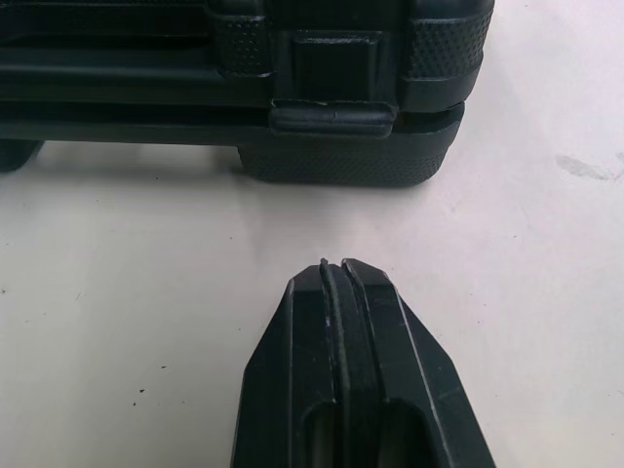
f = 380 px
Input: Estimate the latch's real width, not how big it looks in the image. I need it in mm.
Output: 27 mm.
